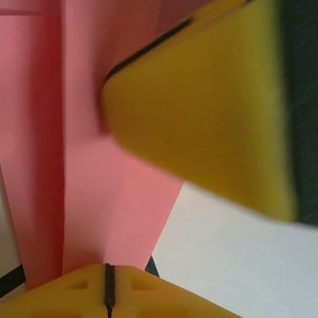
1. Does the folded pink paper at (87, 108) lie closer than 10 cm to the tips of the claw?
Yes.
